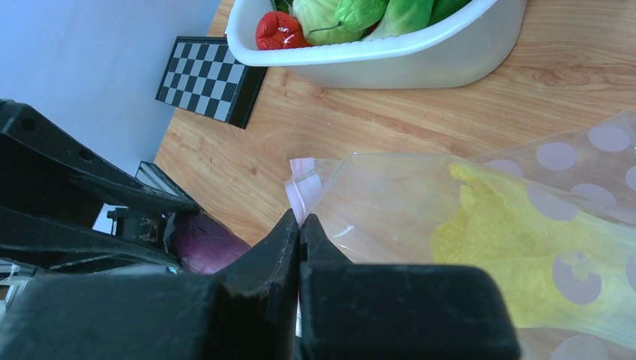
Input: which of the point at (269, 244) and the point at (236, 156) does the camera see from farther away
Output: the point at (236, 156)
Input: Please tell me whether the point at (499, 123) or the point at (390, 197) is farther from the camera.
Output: the point at (390, 197)
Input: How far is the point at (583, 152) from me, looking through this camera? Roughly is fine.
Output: around 294 millimeters
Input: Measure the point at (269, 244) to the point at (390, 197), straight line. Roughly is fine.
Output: around 314 millimeters
